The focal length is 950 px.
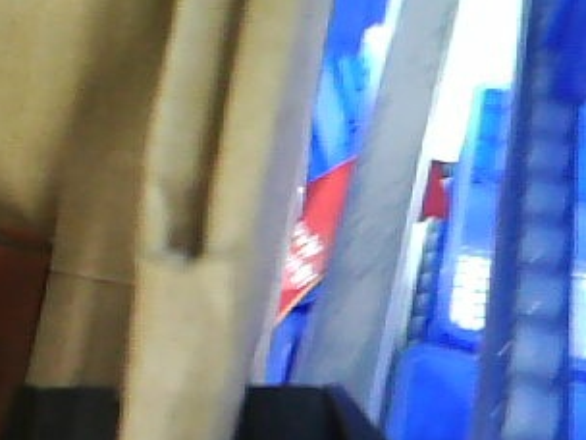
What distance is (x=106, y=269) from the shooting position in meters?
0.27

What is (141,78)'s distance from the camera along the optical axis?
269mm

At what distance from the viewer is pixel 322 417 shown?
105 millimetres

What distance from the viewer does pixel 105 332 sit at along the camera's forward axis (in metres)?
0.27

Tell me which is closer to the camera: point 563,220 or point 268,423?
point 268,423

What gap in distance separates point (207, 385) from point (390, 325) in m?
0.39

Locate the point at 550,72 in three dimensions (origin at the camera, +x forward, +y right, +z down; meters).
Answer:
(0.589, 0.151, -0.088)

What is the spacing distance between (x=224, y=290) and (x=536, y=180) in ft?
1.62

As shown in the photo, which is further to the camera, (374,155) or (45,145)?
(374,155)

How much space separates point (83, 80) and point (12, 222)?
46 mm

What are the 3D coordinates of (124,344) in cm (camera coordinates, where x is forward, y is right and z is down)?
(26.9, -4.8, 3.6)

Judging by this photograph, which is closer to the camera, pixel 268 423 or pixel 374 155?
pixel 268 423

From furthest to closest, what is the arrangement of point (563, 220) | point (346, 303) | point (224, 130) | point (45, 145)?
point (563, 220) > point (346, 303) > point (45, 145) > point (224, 130)

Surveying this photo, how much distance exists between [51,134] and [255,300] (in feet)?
0.64

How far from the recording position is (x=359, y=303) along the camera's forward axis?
1.523ft

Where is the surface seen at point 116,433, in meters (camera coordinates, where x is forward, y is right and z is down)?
(0.094, -0.017, 0.021)

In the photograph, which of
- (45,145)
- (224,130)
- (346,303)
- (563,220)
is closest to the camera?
(224,130)

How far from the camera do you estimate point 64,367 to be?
0.860ft

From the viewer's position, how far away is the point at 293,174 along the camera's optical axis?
0.378 ft

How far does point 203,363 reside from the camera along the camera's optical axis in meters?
0.08

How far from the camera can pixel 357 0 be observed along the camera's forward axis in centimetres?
64.8

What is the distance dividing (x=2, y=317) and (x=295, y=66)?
16.9cm
